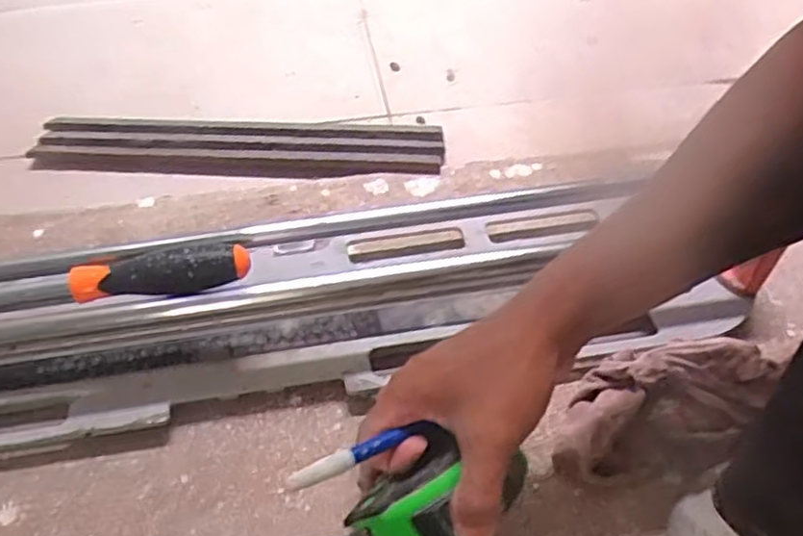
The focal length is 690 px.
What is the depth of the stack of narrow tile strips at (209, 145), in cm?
66.0
